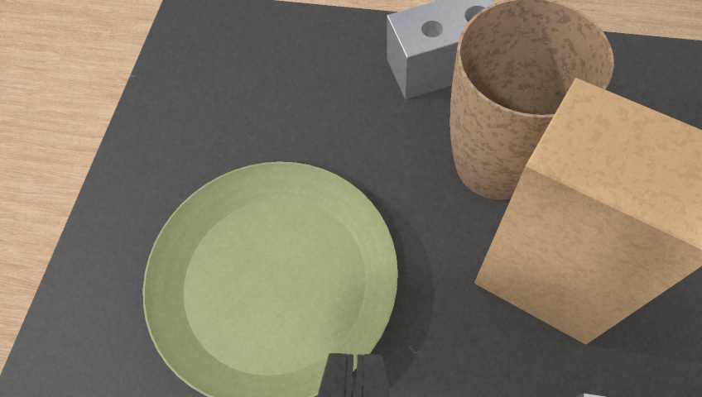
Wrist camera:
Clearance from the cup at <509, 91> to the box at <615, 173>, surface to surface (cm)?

0.5

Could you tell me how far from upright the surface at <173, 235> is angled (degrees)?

49

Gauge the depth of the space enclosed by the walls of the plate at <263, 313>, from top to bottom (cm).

1.5

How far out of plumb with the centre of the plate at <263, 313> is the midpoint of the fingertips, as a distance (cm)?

10.1

